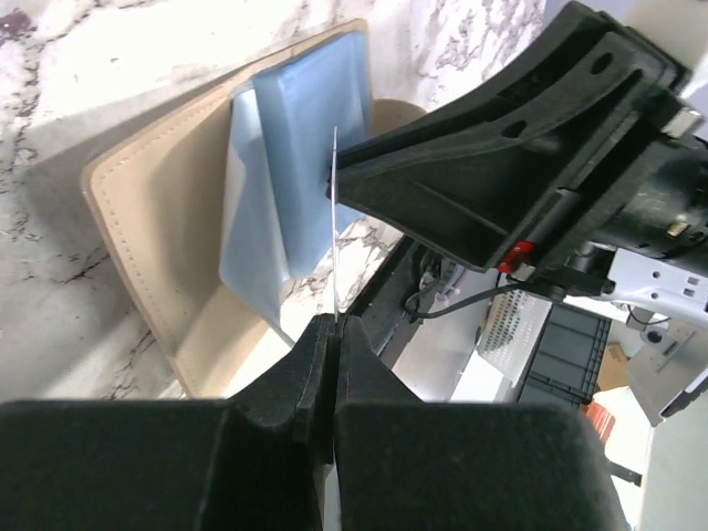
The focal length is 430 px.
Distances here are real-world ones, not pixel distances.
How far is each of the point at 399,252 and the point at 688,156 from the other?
22.5 cm

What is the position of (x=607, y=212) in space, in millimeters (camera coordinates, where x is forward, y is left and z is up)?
(166, -97, 22)

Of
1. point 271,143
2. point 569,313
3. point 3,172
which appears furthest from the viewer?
point 569,313

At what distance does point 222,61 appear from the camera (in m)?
0.142

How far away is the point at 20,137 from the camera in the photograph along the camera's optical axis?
10.0cm

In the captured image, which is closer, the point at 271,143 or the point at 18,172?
the point at 18,172

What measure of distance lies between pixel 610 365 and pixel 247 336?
2934mm

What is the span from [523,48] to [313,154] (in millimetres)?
428

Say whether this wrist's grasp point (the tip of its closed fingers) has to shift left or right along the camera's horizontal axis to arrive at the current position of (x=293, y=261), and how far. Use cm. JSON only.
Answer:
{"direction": "left", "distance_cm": 2.3}

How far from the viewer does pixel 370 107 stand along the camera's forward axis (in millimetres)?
217

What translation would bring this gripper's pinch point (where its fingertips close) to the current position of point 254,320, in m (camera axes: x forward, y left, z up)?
(0.043, 0.039, -0.003)

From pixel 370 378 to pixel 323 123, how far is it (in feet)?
0.415

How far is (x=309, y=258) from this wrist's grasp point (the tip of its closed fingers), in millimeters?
64

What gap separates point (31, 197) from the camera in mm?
106

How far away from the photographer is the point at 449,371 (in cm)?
77.9

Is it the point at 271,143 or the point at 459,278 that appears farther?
the point at 459,278

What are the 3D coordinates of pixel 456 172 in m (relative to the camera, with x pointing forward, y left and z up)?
(0.177, -0.040, 0.040)

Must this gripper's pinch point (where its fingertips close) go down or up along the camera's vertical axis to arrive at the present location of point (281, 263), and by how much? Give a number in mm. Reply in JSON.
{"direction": "up", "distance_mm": 22}

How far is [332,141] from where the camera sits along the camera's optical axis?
0.192 metres

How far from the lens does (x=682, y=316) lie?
0.376 metres

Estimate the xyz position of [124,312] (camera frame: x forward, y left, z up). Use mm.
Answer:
(141, 76, -14)

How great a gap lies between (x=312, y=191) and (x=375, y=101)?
3.03 inches

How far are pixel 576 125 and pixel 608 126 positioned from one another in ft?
0.037

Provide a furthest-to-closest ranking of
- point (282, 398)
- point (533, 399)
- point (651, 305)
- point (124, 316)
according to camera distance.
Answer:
point (533, 399)
point (651, 305)
point (124, 316)
point (282, 398)

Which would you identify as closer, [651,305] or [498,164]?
[498,164]

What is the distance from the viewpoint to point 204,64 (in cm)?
13.7

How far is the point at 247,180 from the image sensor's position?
153mm
